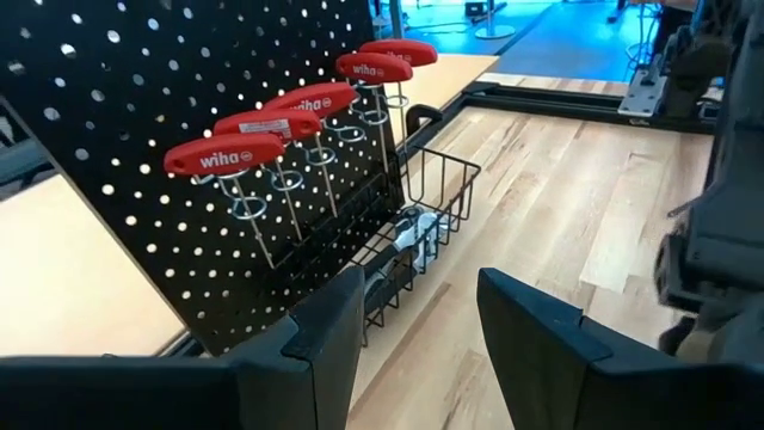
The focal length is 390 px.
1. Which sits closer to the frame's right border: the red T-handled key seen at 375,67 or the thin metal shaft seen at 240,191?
the red T-handled key
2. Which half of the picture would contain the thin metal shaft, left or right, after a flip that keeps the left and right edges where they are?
left
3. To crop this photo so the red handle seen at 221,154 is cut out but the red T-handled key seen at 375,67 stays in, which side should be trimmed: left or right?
left
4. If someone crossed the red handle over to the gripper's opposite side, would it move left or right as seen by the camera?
right
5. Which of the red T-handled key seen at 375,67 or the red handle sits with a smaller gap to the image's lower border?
the red handle
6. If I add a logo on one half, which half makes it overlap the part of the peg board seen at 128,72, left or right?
left
